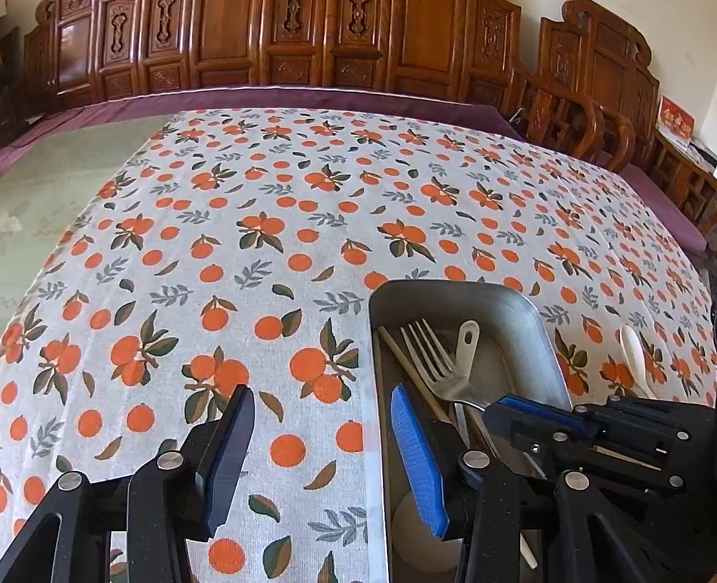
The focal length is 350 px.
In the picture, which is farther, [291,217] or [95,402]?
[291,217]

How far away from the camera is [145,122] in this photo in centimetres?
52.1

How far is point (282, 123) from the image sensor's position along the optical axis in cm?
51.9

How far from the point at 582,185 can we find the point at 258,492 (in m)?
0.68

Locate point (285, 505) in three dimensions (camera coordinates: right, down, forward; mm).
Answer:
(-39, 121, 170)

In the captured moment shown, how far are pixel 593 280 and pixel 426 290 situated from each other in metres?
0.26

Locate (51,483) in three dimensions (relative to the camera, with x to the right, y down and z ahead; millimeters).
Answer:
(-198, 126, 139)

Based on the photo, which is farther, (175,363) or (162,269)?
(162,269)

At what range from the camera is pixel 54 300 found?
0.773 ft

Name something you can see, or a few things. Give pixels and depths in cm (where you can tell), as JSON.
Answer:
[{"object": "white plastic spoon", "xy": [631, 350]}, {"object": "tablecloth", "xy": [301, 235], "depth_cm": 32.8}, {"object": "metal tray", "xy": [524, 311], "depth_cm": 23.2}, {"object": "steel fork", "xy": [435, 355], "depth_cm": 23.6}, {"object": "glass-topped table", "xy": [10, 235]}]

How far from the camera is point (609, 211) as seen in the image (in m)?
0.49

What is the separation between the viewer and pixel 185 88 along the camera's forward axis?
40.99 inches

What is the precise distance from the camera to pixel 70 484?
0.175 feet

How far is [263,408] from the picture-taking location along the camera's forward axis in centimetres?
21.1

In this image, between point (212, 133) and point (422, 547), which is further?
point (212, 133)

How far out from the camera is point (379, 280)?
0.30m

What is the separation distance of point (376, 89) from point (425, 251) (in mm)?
1017
